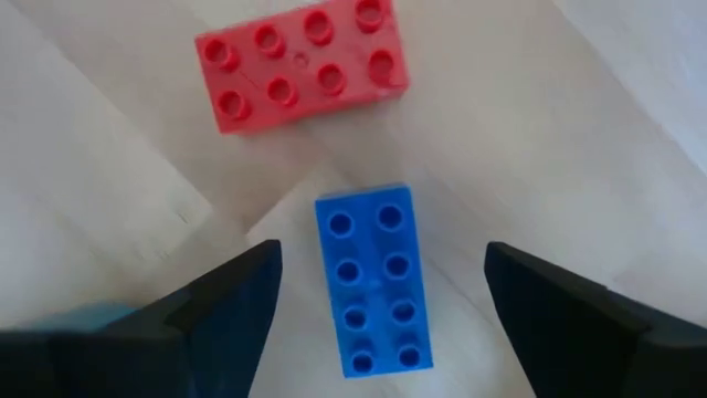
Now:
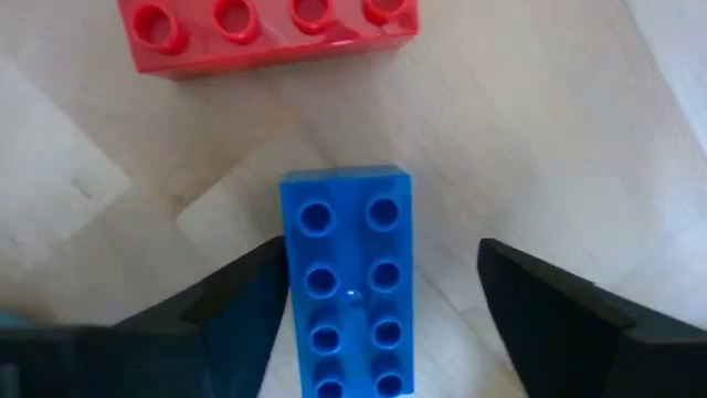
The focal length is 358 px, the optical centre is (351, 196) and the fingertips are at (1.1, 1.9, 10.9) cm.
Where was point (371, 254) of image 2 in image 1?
[384, 249]
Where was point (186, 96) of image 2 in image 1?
[252, 145]
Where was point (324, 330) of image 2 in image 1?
[353, 311]
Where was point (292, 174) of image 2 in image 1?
[325, 194]
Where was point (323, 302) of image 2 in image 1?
[350, 288]
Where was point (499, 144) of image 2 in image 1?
[494, 162]
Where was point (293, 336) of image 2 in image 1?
[331, 317]
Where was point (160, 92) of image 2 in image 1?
[234, 143]
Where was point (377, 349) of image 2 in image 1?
[397, 327]
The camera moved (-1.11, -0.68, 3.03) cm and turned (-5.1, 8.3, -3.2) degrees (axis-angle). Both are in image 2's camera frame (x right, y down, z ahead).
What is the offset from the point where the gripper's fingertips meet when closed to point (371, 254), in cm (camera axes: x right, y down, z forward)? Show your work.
In image 1: (384, 249)
Lens distortion: small
Corrected for the turn = (384, 249) rotated by (5.1, -8.3, 3.2) degrees = (330, 217)
Shift in x = 330 - 371 = -41 px
Pixels from centre = 330 - 351 = -21 px
Depth = (focal length * move right - pixels from centre * move ahead) / shift = (358 * (-1.11) - (-21) * 3.03) / (-41) = (-397.38 - (-63.63)) / (-41) = -333.75 / (-41) = 8.1 cm
Right of the camera = (x - centre x) * depth / focal length = (371 - 351) * 8.1 / 358 = 0.5 cm
Down from the camera = (y - centre y) * depth / focal length = (254 - 196) * 8.1 / 358 = 1.3 cm
Offset = (right, down, depth) - fingertips = (0.5, 1.3, 8.1) - (1.1, 1.9, 10.9) = (-0.6, -0.6, -2.8) cm
If I closed now, would that point be between the fingertips? maybe
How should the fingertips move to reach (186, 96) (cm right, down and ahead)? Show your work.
In image 1: (252, 145)
Lens distortion: small
Corrected for the turn = (252, 145) rotated by (5.1, -8.3, 3.2) degrees = (195, 101)
Shift in x = 195 - 186 = 9 px, too small to triangulate
Depth by eye ~ 9.6 cm
Right of the camera = (x - centre x) * depth / focal length = (186 - 351) * 9.6 / 358 = -4.4 cm
Down from the camera = (y - centre y) * depth / focal length = (96 - 196) * 9.6 / 358 = -2.7 cm
Offset = (right, down, depth) - fingertips = (-4.4, -2.7, 9.6) - (1.1, 1.9, 10.9) = (-5.5, -4.6, -1.3) cm
If I closed now, would that point be between the fingertips? no
